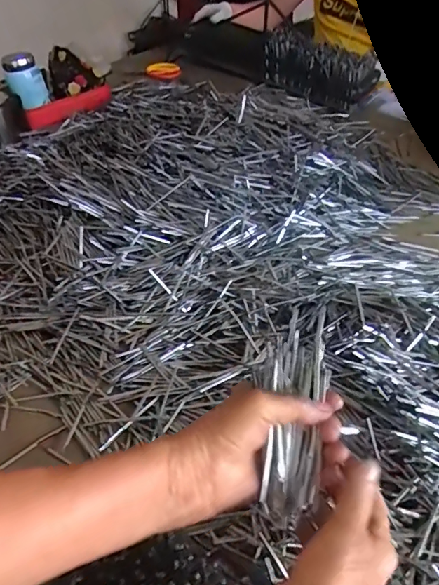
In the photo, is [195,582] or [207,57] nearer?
[195,582]

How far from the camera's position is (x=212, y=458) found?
311 millimetres

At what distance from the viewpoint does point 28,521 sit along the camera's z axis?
0.275 metres

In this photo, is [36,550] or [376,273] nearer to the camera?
[36,550]

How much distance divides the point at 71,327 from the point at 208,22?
118.2cm

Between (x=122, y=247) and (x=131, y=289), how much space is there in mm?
71

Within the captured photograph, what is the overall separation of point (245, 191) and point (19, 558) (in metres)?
0.659

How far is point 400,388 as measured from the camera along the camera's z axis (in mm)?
567

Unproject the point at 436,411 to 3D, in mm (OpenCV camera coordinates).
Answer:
(264, 144, 548)

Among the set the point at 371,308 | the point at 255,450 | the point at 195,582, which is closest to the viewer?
the point at 255,450

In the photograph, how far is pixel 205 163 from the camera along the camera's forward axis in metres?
0.813

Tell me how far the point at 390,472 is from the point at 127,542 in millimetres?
324

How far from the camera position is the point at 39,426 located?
590 millimetres

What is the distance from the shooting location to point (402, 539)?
1.484 feet

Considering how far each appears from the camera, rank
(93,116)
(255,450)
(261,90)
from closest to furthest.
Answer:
(255,450)
(93,116)
(261,90)

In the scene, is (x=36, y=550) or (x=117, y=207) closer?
(x=36, y=550)

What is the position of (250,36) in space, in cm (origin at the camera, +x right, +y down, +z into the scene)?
(9.6, -78.4, 138.4)

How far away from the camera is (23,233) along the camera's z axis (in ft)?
2.683

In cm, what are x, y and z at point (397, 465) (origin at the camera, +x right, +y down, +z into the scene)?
(19.8, 19.3, 50.3)

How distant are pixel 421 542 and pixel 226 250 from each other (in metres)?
0.487

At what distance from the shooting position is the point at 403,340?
660 mm

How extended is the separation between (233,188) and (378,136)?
0.545 meters

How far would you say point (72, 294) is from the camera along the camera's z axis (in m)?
0.707
